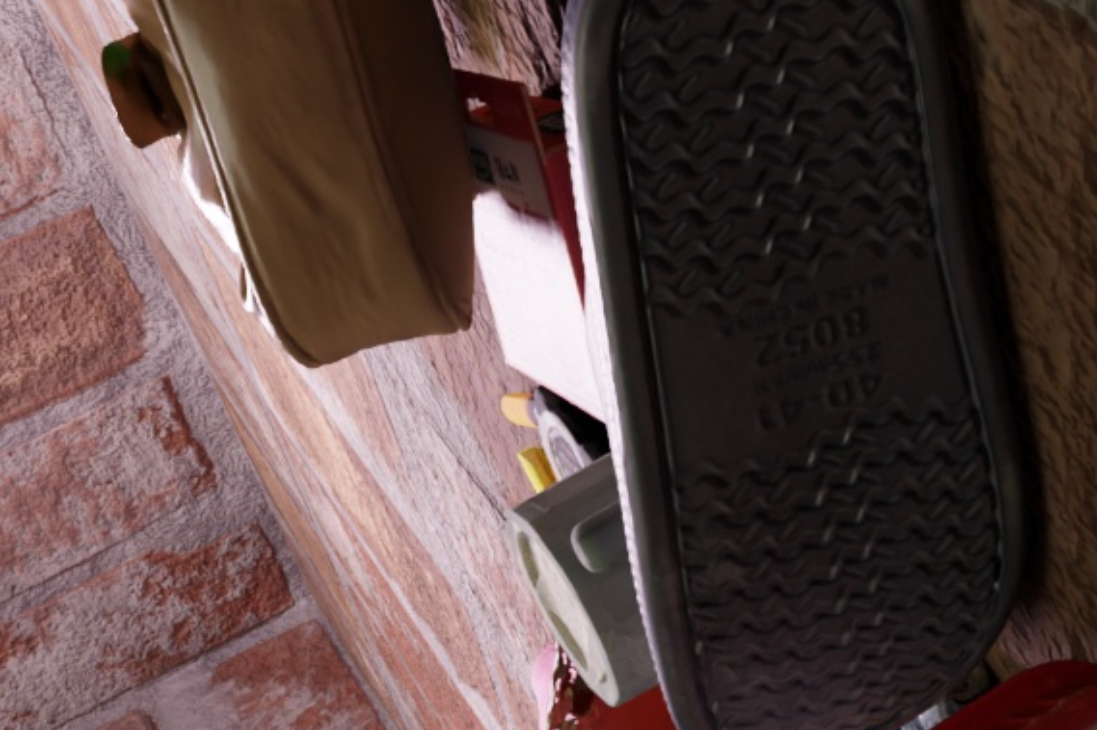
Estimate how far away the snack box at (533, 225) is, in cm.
65.7
